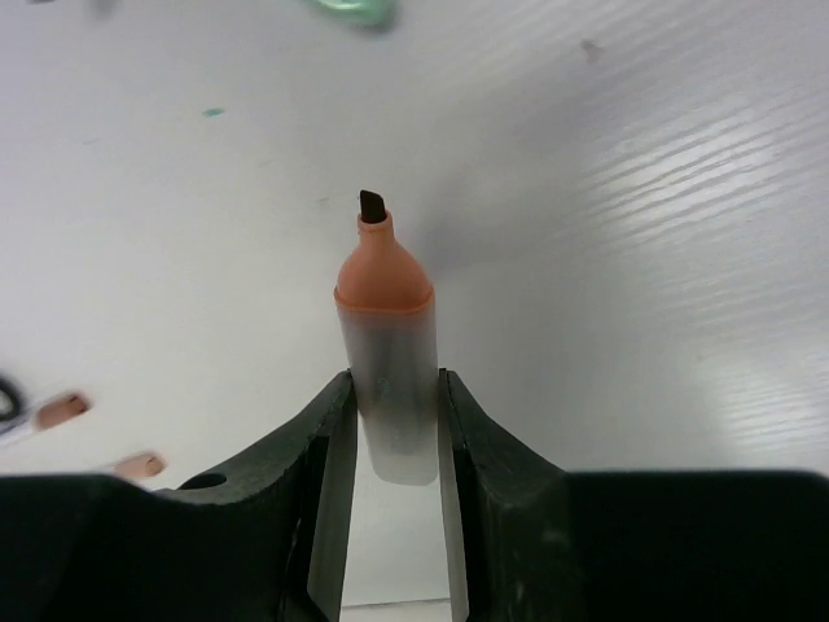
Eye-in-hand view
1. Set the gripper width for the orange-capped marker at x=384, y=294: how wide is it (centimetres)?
2.2
